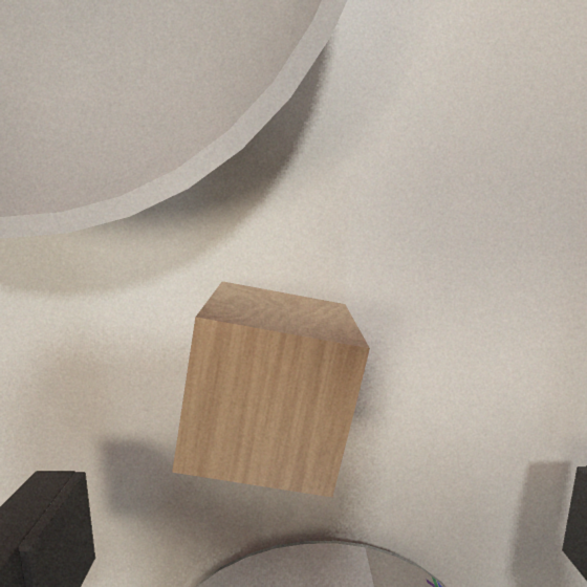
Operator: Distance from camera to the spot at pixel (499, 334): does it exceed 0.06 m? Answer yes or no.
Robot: yes
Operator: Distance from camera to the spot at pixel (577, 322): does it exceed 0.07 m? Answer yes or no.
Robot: yes
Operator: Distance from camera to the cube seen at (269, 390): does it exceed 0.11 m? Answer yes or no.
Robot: no
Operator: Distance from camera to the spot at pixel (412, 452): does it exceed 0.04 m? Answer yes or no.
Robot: yes
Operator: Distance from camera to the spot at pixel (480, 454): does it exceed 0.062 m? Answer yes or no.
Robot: yes
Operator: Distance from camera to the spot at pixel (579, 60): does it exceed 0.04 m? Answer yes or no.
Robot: yes
